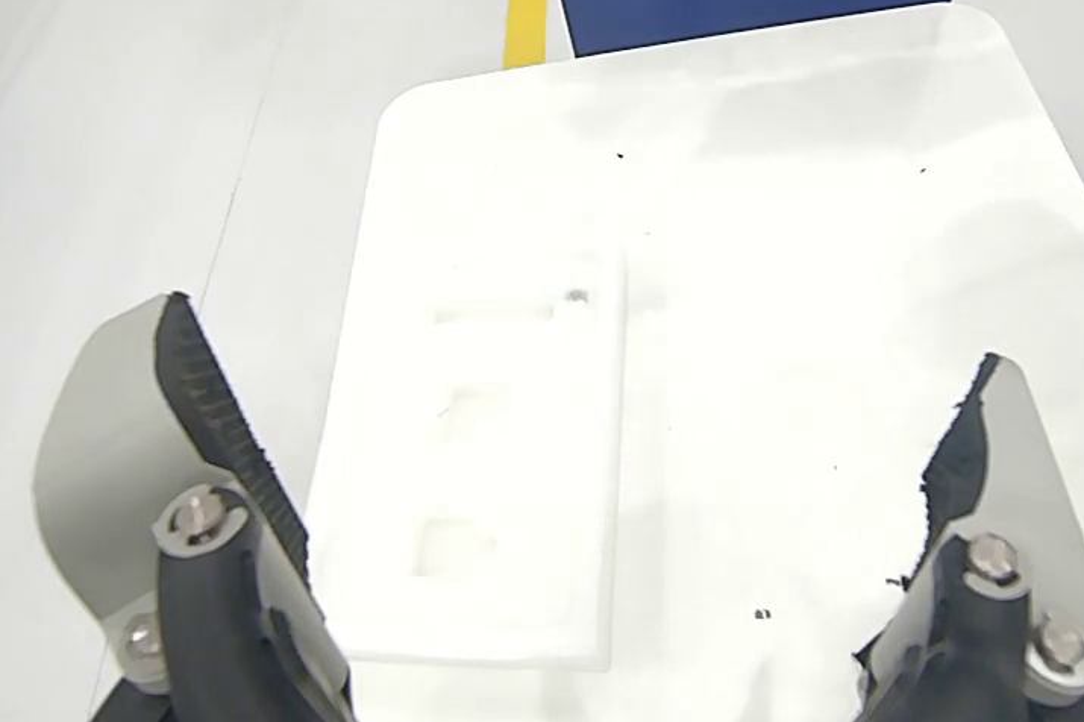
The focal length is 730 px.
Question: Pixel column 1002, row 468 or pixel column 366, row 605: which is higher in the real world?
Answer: pixel column 1002, row 468

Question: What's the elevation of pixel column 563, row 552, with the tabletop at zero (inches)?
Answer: 1.3 inches

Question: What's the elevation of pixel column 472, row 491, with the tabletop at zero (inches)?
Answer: 1.1 inches

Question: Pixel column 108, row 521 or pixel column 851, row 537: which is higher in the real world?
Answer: pixel column 108, row 521

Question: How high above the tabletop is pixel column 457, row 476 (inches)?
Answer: 1.1 inches

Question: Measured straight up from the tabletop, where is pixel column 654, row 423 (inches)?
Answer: 0.0 inches

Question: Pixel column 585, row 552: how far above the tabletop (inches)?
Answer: 1.4 inches

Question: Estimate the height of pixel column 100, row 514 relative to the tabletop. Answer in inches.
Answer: 15.5 inches

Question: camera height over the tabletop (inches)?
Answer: 18.4 inches

